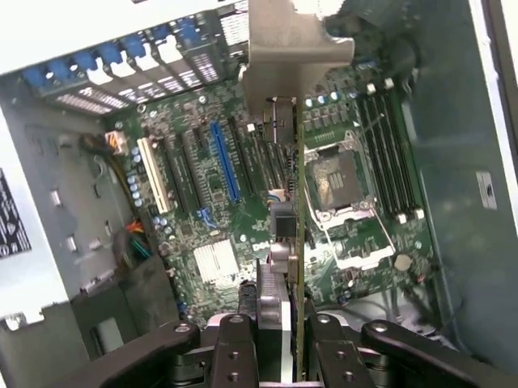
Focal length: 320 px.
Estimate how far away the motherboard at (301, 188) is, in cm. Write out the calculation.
True span ≈ 31.3 cm
Edge pixels: (143, 224), (413, 163)
Span in the image = √((413 - 143)² + (224 - 163)²) = 277 px
Depth = focal length · true span / span in the image = 320 · 31.3 / 277 = 36.2 cm
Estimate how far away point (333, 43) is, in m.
0.081
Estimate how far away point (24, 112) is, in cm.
24.1
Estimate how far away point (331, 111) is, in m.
0.356
